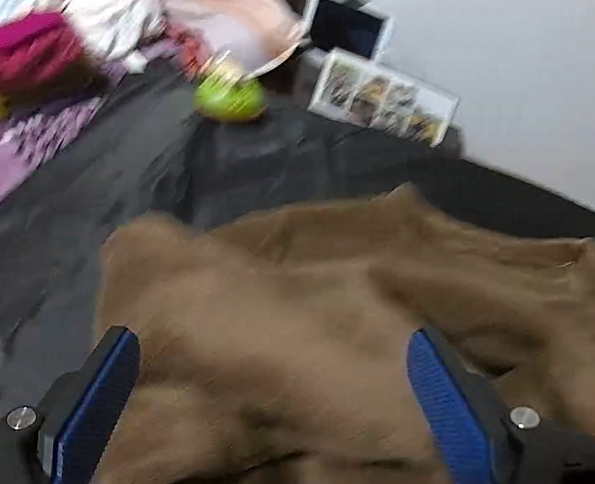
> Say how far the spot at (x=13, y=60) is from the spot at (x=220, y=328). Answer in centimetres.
approx. 78.2 cm
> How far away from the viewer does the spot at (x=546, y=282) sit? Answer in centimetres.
approx. 31.7 cm
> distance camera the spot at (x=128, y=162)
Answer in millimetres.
approx. 332 mm
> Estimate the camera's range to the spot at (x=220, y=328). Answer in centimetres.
approx. 18.8 cm
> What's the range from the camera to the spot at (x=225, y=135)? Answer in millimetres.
approx. 391 mm
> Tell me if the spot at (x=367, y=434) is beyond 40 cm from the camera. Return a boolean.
false
